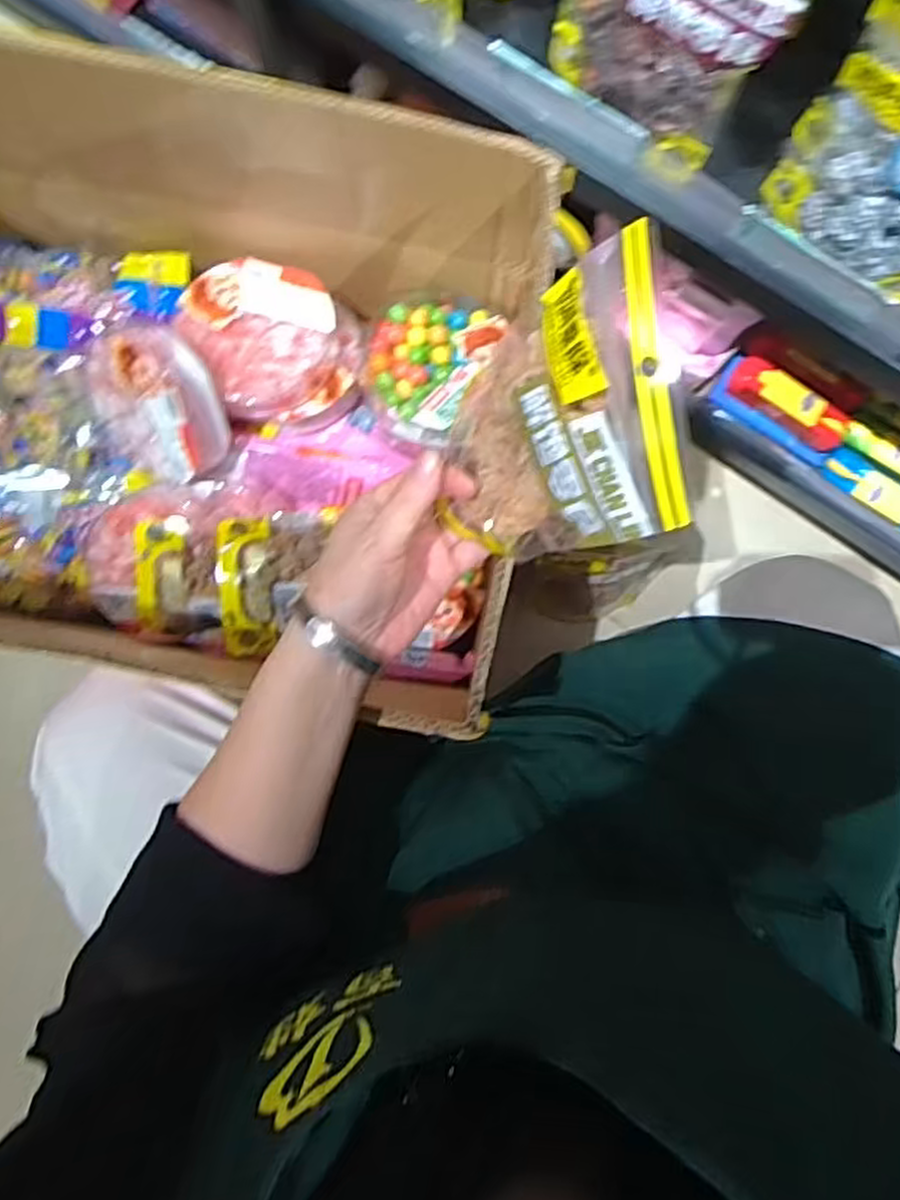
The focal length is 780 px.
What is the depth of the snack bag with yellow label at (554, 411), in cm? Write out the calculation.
Edge pixels: (636, 220), (636, 543)
True span ~ 13.8 cm
Apparent span = 543 - 220 = 323 px
Depth = focal length * true span / apparent span = 780 * 13.8 / 323 = 33.3 cm
